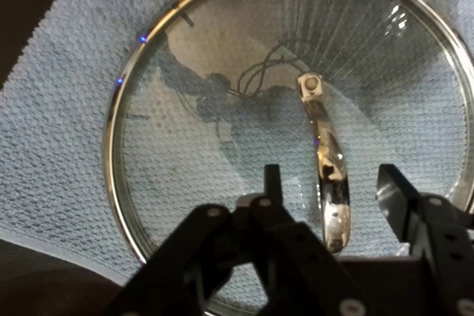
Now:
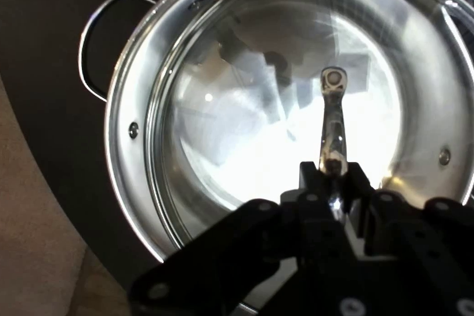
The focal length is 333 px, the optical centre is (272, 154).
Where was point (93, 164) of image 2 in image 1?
out of view
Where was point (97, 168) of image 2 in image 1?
out of view
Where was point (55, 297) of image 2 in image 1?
out of view
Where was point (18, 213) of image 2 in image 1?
out of view
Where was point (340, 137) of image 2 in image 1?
moved
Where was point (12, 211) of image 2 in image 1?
out of view
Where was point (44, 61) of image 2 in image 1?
out of view
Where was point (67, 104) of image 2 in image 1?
out of view
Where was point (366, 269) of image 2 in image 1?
on the gripper
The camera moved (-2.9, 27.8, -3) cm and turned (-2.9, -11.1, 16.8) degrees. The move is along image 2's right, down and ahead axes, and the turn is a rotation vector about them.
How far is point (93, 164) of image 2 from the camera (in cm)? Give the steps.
In image 1: out of view, so can't triangulate
Depth ≈ 34.8 cm
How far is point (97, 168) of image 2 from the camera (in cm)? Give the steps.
In image 1: out of view, so can't triangulate
Depth ≈ 34.9 cm
